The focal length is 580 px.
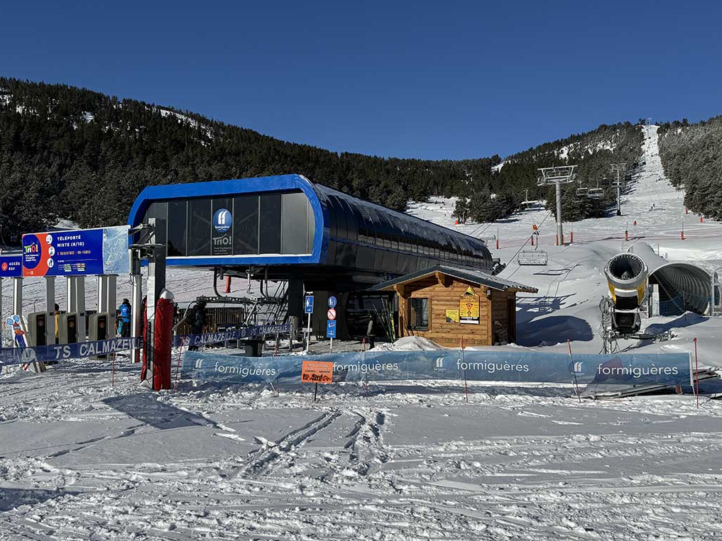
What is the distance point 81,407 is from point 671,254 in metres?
49.9

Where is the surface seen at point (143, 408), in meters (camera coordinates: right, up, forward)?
(-4.01, -2.56, 10.73)

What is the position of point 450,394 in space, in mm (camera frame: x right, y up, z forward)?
(1955, -2716, 12636)

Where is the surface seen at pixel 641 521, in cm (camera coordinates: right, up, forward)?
(265, -238, 545)

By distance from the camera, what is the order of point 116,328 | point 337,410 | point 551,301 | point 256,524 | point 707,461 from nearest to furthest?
point 256,524, point 707,461, point 337,410, point 116,328, point 551,301

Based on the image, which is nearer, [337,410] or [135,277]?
[337,410]

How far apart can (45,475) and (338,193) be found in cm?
1891

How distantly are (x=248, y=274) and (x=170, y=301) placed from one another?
50.4 feet

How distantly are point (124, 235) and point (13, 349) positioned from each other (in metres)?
5.05

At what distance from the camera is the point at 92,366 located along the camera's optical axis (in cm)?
1678

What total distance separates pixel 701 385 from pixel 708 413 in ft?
11.0

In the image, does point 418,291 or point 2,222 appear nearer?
point 418,291

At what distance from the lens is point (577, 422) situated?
32.3ft

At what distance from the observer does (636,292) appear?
20.8 meters

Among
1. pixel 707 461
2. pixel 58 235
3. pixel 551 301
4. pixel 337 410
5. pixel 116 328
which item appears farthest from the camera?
pixel 551 301

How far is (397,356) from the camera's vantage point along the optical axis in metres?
12.8

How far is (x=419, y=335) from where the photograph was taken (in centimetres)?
2204

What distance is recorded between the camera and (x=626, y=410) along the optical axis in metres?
11.0

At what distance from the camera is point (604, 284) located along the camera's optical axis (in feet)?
109

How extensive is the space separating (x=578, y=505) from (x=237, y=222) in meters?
19.8

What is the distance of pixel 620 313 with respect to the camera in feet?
68.9

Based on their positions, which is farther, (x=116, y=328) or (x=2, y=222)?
(x=2, y=222)

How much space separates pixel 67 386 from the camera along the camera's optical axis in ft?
43.3
